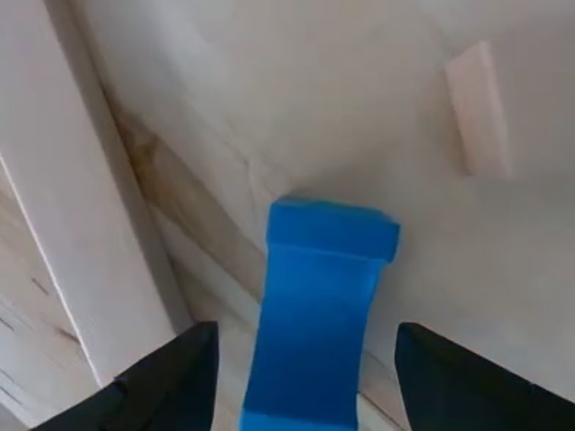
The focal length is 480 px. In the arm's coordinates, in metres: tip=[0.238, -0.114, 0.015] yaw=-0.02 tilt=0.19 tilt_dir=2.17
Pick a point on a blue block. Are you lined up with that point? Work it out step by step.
Blue block: at (330, 239)
Going straight down, the gripper lands at: (317, 333)
Offset right in the image: about 0.003 m
Offset up in the image: about 0.024 m
Image right, in the arm's axes = (cos(yaw), sin(yaw)) = (cos(-0.02), sin(-0.02)) = (1.000, -0.020)
Image up, in the arm's axes = (-sin(yaw), cos(yaw)) = (0.020, 1.000)
Move = offset right * image right + offset up * image up = 0.003 * (1.000, -0.020) + 0.024 * (0.020, 1.000) = (0.003, 0.024) m
New position = tip + move = (0.238, -0.114) + (0.003, 0.024) = (0.241, -0.090) m
Length of the move = sqrt(0.003^2 + 0.024^2) = 0.024 m
Lined up (within 0.02 m)? 0.024 >= 0.02, so no
